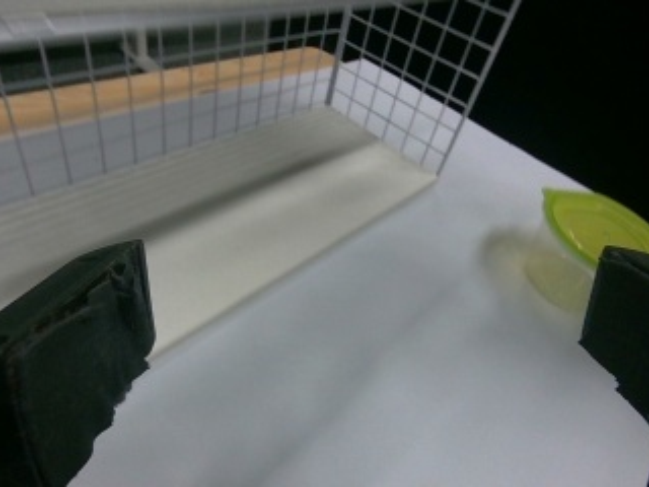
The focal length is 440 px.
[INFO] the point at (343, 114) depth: 48.4 cm
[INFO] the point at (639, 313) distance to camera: 6.3 cm
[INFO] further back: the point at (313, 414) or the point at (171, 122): the point at (171, 122)
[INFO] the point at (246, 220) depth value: 33.4 cm
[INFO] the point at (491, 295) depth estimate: 35.4 cm
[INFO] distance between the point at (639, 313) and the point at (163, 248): 28.0 cm
